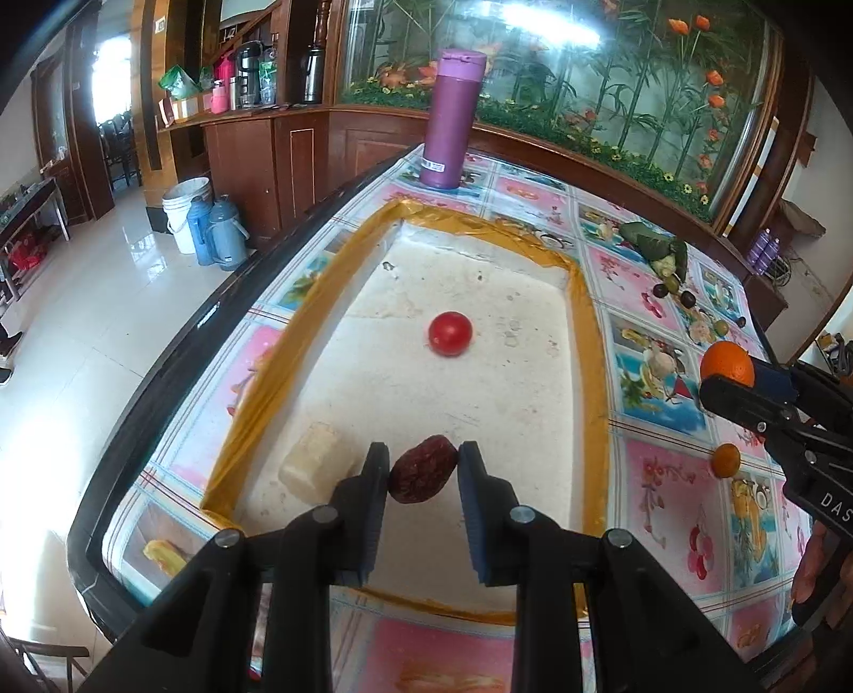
Prompt: Say the depth of the purple flask at 451,118. A rough figure will do. Don't use digits. Not visible? Then just say "absent".
Response: Thirty-five centimetres

Prompt: Find the dark red date and give the pixel. Not visible? Then just say "absent".
Response: 421,476

Prompt: Give the pixel coordinates of any table. Not visible? Then just say "absent".
Response: 656,480

Prompt: To pick up the tomato, how wide is it across? A rough figure will do. Don't use digits. Not visible? Then just say "absent".
Response: Three centimetres

